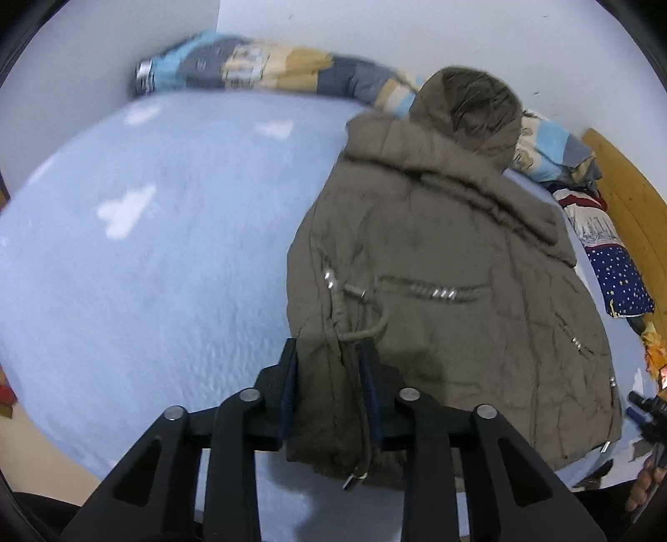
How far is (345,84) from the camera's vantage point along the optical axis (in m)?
0.546

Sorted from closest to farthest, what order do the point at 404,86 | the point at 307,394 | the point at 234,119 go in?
the point at 307,394 → the point at 234,119 → the point at 404,86

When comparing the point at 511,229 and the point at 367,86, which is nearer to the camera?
the point at 511,229

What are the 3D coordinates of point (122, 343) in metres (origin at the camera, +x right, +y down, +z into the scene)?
(-0.174, 0.053, 0.154)

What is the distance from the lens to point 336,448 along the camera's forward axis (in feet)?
0.306

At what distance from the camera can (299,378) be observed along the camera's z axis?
0.103m

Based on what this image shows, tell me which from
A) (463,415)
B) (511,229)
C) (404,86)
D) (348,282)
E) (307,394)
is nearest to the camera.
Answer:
(463,415)

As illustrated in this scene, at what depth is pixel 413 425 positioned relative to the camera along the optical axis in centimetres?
6.2

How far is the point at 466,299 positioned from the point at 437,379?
8.4cm

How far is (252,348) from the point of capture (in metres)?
0.180

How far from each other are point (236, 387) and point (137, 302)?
0.120 metres

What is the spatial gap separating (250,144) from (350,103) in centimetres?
40.6

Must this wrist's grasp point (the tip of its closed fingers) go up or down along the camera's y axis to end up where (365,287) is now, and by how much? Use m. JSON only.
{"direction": "up", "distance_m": 0.029}

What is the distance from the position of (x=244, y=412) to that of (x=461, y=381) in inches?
6.51

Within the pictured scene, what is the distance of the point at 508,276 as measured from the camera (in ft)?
0.800

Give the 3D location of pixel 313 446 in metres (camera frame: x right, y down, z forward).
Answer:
(-0.008, 0.071, 0.092)

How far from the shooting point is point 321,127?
438 mm

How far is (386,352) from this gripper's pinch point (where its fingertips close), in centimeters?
5.8

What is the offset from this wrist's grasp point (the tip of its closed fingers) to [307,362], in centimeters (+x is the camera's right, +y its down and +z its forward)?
(-1.1, 0.2, -2.1)

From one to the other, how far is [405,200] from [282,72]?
1.822ft

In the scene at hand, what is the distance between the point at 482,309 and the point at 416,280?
74 mm

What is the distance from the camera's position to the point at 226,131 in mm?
369

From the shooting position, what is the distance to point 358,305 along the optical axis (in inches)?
7.32

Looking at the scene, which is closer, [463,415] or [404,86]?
[463,415]

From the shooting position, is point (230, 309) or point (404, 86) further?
point (404, 86)

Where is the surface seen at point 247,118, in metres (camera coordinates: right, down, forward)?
(-0.168, -0.318, 0.415)

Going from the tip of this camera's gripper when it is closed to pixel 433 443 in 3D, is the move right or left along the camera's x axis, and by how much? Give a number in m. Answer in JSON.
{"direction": "right", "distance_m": 0.026}
